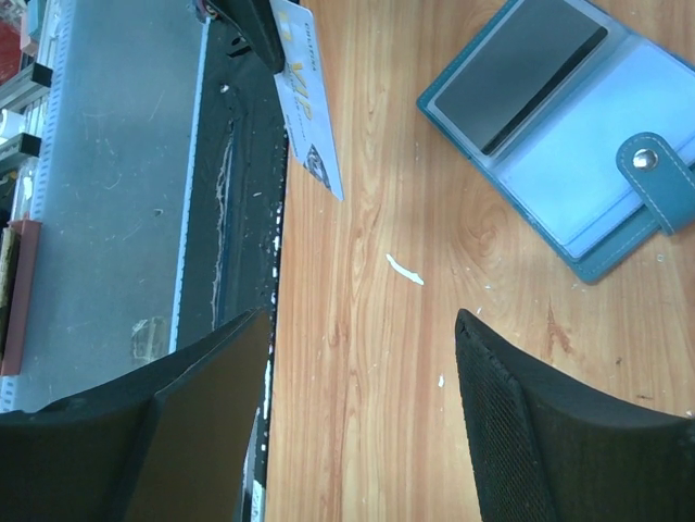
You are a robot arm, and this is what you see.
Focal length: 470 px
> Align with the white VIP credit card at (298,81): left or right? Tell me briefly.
Left, as far as I can tell.
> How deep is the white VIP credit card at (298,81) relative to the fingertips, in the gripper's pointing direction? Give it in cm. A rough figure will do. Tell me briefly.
Looks like 11 centimetres.
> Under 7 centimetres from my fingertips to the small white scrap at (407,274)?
No.
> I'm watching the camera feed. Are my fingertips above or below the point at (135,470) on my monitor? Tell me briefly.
In the image, the fingertips are above the point at (135,470).
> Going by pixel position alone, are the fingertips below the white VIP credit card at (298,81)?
Yes.
